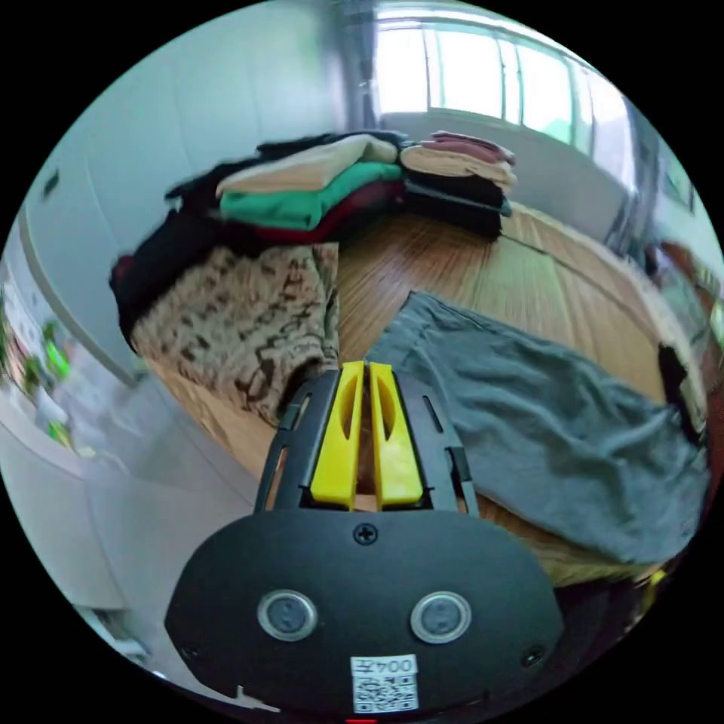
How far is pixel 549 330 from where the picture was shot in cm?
27.9

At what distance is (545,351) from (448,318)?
0.156 metres

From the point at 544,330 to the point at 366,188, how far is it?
18.44 inches

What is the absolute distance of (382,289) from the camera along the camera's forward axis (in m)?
0.334

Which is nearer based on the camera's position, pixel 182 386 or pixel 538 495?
pixel 538 495

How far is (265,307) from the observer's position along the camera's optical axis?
0.276m

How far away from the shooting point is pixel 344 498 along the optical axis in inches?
2.37

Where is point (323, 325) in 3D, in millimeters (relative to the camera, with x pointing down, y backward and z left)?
(-54, -250, 49)

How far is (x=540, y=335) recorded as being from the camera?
0.272 metres

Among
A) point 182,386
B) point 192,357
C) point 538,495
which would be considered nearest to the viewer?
point 538,495

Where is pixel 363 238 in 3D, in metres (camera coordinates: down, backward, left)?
(-0.318, -0.460, 0.002)

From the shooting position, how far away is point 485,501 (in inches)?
6.31

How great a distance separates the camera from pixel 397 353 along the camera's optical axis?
24.7cm

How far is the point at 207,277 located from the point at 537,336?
56.7cm

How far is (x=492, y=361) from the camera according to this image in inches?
9.26

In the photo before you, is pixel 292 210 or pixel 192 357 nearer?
pixel 192 357

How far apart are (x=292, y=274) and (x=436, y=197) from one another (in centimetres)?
50.3

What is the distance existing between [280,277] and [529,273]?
53.5cm

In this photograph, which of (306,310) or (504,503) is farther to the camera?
(306,310)

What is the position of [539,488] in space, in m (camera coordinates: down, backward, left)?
(0.119, -0.150, -0.176)

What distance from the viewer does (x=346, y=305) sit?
314 mm

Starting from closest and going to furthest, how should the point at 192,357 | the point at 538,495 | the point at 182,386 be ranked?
1. the point at 538,495
2. the point at 192,357
3. the point at 182,386

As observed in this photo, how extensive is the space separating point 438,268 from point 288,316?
296 millimetres
